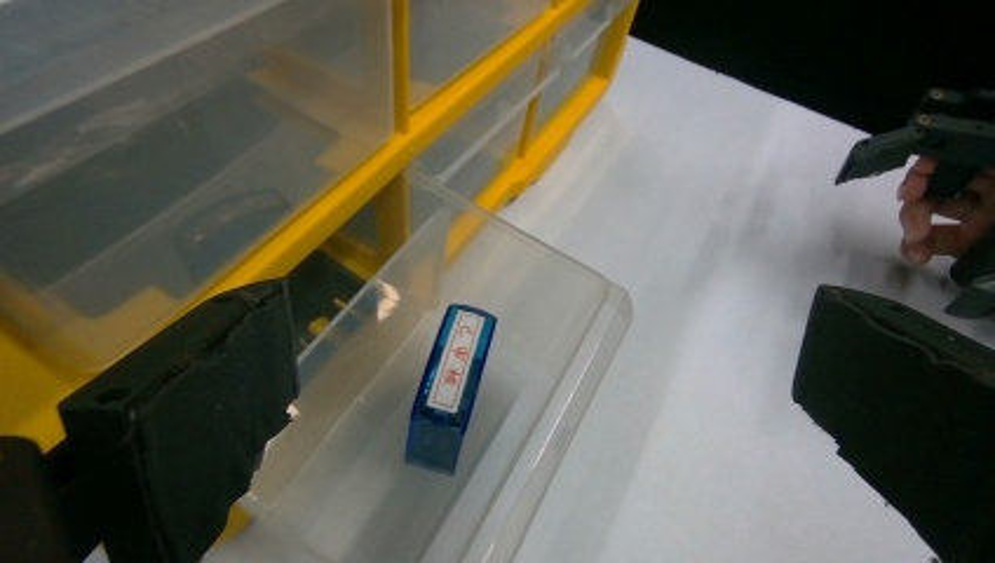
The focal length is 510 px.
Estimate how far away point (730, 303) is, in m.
0.312
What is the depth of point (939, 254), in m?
0.332
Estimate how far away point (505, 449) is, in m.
0.243
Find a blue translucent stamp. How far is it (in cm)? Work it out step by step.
Pixel: (454, 369)
Edges: (423, 380), (474, 395)
Apparent span = sqrt((474 - 423)**2 + (395 - 380)**2) = 53 px
True span ~ 1.8 cm
Distance from the camera = focal length * true span / apparent span = 510 * 1.8 / 53 = 17.3 cm
